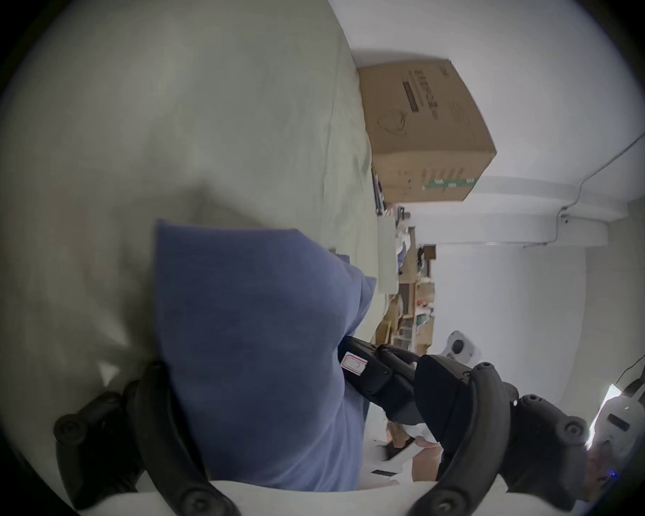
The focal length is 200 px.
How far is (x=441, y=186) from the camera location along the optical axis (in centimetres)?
81.7

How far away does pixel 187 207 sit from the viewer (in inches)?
2.52

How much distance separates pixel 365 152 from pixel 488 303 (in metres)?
3.318

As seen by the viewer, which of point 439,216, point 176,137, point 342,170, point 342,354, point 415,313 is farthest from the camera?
point 439,216

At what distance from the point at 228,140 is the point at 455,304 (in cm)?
341.8

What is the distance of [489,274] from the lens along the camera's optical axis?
2499 mm

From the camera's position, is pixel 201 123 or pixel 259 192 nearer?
pixel 201 123

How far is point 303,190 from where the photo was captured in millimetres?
156

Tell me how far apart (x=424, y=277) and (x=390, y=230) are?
2.254 metres

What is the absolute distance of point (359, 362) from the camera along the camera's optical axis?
15.7 centimetres

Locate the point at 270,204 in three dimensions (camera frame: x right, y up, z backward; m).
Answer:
(-0.031, 0.032, -0.115)

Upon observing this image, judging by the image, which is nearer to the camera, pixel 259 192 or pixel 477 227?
pixel 259 192

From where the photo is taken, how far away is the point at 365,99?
68.1cm

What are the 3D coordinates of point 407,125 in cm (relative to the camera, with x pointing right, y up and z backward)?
(31.7, 49.7, -61.2)

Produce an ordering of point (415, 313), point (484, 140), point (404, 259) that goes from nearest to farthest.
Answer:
point (484, 140)
point (404, 259)
point (415, 313)

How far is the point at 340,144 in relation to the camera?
0.882ft

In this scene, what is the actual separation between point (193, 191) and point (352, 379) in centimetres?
18.0

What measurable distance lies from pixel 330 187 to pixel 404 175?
0.706 metres

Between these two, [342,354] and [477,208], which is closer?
[342,354]

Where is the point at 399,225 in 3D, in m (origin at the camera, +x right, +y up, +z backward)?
(0.452, 0.194, -1.131)

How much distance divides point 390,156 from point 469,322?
3114 millimetres

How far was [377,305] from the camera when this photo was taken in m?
0.637

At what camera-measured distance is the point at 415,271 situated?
1.647m
